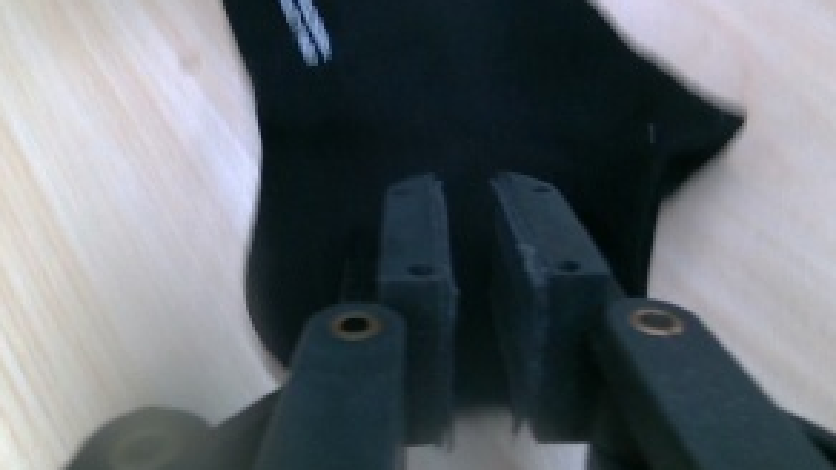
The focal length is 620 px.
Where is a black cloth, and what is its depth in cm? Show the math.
Pixel: (436, 58)
Endpoints: (261, 135), (676, 85)
Apparent size = √((676 - 261)² + (135 - 85)²) = 418 px
Physical size ≈ 9.0 cm
Depth = focal length × physical size / apparent size = 620 × 9.0 / 418 = 13.3 cm
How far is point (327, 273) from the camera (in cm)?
10.6
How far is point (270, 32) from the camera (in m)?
0.15
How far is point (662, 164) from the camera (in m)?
0.12
